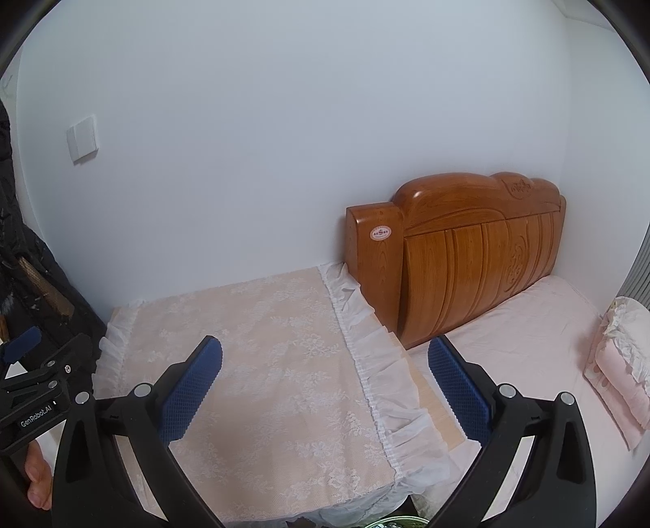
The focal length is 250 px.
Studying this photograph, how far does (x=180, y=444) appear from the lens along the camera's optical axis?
309 mm

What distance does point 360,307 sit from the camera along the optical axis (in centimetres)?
58.8

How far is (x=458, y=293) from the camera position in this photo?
756mm

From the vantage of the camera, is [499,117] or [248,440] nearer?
[248,440]

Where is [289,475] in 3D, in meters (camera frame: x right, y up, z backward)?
(-0.054, -0.324, -0.288)

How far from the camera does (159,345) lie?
48.6cm

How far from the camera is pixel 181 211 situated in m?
0.51

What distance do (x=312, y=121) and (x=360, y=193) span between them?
231 mm

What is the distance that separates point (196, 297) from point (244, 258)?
176 millimetres

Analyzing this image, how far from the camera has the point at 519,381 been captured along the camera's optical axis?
64.8cm

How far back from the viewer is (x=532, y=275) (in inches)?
38.58

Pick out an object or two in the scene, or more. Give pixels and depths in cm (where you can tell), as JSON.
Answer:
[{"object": "pink bed", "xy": [528, 345], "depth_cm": 76.4}, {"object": "folded pink pillow", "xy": [622, 374]}, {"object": "wooden headboard", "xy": [467, 264], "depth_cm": 72.5}]

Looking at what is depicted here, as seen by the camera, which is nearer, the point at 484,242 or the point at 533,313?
the point at 484,242

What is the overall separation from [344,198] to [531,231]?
89.7 centimetres

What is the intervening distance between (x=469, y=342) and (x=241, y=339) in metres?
0.82

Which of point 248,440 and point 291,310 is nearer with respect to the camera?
point 248,440

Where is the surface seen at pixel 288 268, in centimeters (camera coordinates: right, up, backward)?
(-10.0, -0.2, -70.8)

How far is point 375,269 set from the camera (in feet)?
2.12
